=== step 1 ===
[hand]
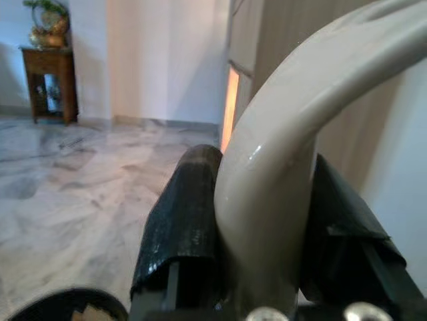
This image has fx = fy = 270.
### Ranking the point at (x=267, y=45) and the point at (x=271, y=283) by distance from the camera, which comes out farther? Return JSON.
{"answer": "point at (x=267, y=45)"}

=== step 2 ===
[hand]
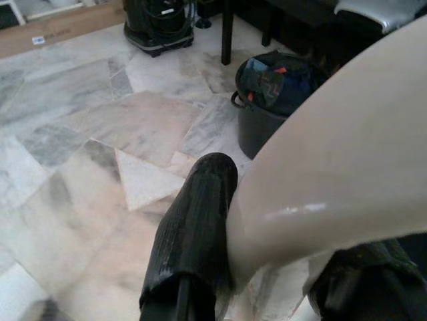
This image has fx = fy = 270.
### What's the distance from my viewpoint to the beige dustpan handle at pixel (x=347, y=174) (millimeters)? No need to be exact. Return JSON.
{"answer_mm": 61}

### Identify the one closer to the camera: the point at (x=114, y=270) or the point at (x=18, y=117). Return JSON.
{"answer": "point at (x=114, y=270)"}

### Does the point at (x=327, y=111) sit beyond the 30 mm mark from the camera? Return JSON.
{"answer": true}

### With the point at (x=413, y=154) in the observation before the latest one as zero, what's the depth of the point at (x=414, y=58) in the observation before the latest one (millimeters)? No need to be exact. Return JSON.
{"answer_mm": -712}

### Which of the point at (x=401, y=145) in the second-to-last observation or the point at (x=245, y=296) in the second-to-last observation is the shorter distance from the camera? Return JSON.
{"answer": "point at (x=245, y=296) in the second-to-last observation"}

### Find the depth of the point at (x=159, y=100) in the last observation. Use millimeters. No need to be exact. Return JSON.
{"answer_mm": 1103}

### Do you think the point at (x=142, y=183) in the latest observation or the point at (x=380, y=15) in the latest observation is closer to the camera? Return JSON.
{"answer": "point at (x=380, y=15) in the latest observation"}

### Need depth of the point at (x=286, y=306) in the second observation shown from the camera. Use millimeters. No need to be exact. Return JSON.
{"answer_mm": 78}

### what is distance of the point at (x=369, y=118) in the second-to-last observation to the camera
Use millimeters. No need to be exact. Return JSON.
{"answer_mm": 827}

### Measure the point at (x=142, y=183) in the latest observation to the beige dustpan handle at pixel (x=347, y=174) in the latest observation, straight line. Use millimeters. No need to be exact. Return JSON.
{"answer_mm": 870}

